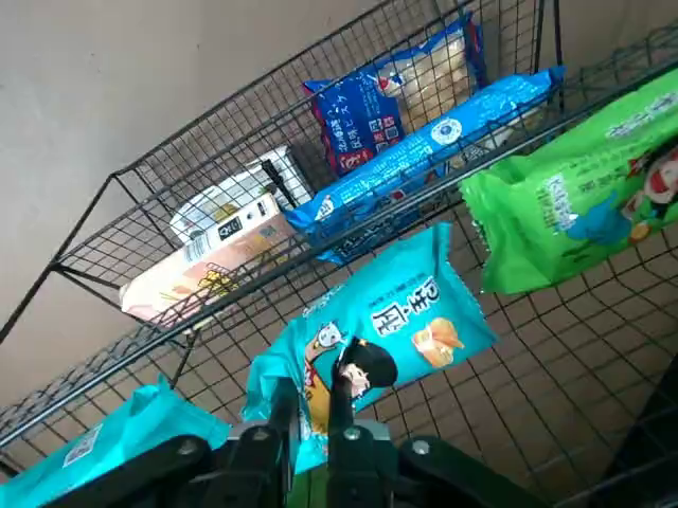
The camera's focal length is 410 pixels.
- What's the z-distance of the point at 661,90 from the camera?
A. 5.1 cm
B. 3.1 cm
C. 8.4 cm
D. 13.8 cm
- D
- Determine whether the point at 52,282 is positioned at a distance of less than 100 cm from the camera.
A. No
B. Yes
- B
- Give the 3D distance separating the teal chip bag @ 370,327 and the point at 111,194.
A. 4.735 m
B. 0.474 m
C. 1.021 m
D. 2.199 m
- B
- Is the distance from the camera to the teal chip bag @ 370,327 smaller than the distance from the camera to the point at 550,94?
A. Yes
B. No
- A
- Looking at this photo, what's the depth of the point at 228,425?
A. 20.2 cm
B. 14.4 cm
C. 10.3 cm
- A
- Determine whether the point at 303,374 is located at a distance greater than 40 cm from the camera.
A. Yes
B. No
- B
